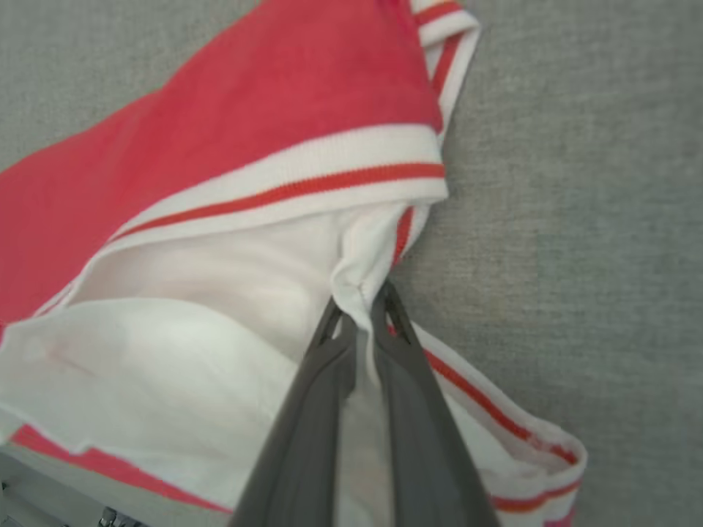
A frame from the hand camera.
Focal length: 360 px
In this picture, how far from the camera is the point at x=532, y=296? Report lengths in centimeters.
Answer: It's roughly 9.4 centimeters from the lens.
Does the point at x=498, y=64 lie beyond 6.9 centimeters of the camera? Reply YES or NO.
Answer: YES
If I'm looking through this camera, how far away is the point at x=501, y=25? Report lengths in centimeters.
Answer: That's 9.1 centimeters.
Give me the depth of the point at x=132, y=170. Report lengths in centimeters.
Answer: 12.8 centimeters, roughly.
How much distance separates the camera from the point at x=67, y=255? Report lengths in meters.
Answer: 0.155 meters from the camera.
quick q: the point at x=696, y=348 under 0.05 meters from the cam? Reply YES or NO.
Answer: NO
